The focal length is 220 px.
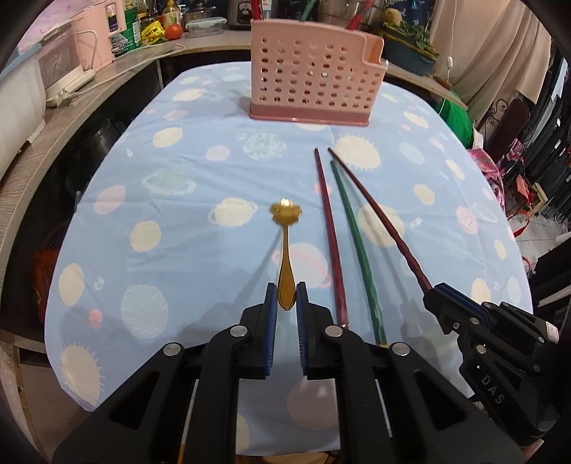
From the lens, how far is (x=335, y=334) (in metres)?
0.08

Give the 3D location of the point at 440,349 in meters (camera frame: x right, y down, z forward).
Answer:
(0.145, 0.111, 0.146)

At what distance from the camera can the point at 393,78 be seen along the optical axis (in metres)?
0.55

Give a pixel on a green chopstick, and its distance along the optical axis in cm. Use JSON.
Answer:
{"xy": [357, 242], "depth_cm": 19.5}

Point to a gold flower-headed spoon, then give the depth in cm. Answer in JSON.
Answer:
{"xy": [286, 231], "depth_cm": 19.2}

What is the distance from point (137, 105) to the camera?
498mm

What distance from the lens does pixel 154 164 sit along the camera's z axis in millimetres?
223

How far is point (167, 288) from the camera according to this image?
0.16 metres

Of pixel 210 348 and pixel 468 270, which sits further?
pixel 468 270

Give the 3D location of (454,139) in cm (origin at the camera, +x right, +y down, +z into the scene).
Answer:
(38.5, -21.1, 36.0)

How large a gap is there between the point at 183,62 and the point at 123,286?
0.72 m

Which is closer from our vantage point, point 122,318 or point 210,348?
point 210,348

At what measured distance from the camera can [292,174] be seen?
23.1cm

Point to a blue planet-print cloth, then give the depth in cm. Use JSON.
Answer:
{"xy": [177, 200], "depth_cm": 20.0}

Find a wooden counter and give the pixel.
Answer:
(42, 143)

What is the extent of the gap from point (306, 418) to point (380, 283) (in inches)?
5.07

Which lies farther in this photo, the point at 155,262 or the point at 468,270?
the point at 468,270

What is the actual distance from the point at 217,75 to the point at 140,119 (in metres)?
0.20

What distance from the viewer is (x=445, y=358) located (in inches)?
5.57

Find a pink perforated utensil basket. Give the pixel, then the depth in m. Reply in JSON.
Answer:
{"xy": [314, 78], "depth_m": 0.229}

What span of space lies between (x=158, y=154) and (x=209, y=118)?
95 millimetres

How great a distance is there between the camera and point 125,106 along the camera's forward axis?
44.0 cm

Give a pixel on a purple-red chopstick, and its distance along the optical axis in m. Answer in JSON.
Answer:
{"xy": [329, 231], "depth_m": 0.197}
